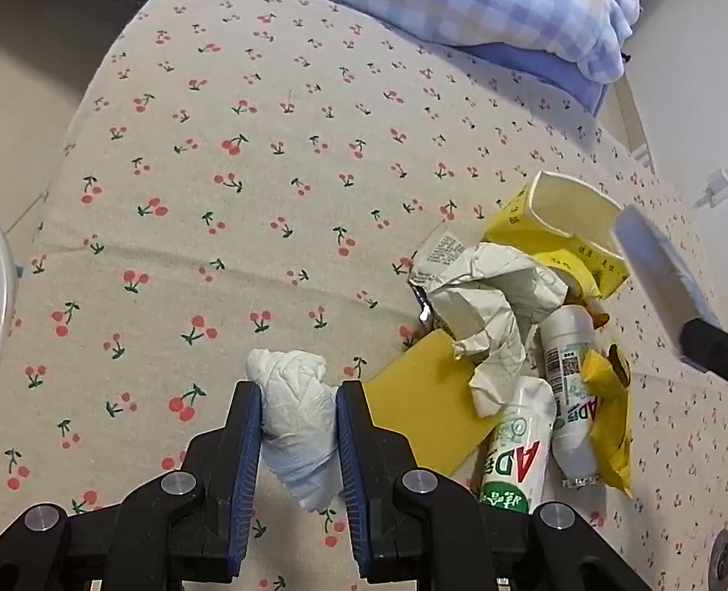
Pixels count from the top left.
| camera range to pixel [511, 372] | 22 centimeters. |
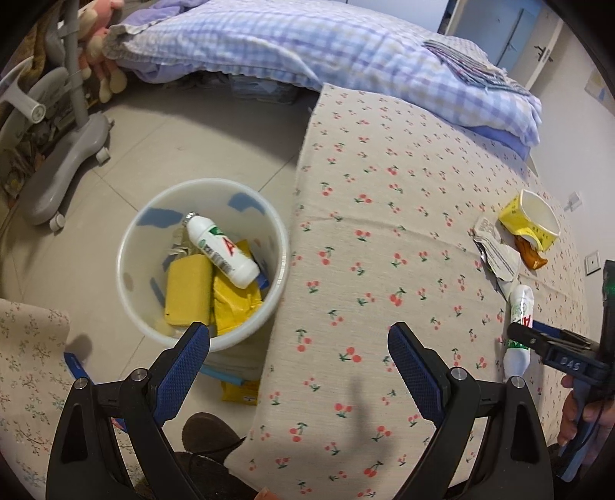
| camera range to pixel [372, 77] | 38 centimeters. |
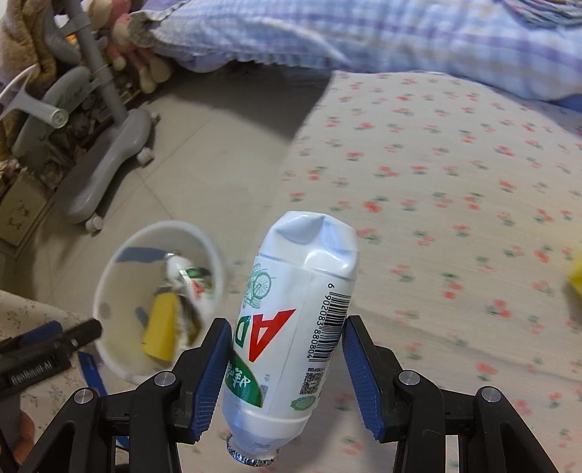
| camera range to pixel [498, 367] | 14 centimeters. |
